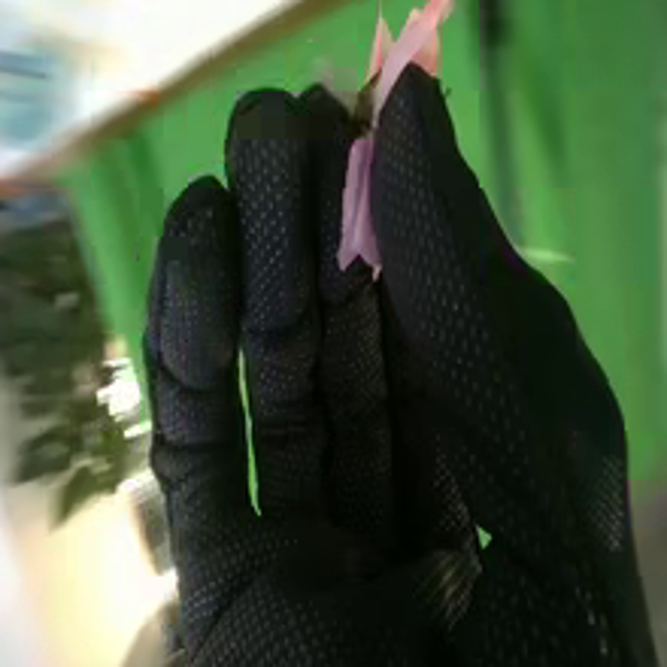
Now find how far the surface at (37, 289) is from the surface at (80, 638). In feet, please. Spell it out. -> Five feet
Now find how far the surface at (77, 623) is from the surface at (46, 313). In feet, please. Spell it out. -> Four feet
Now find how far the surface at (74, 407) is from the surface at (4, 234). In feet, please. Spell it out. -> Three feet
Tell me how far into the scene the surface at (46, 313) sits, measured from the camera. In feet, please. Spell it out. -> Eight feet
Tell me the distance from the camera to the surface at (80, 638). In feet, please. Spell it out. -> Nine feet
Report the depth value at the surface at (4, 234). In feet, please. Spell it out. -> Eight feet
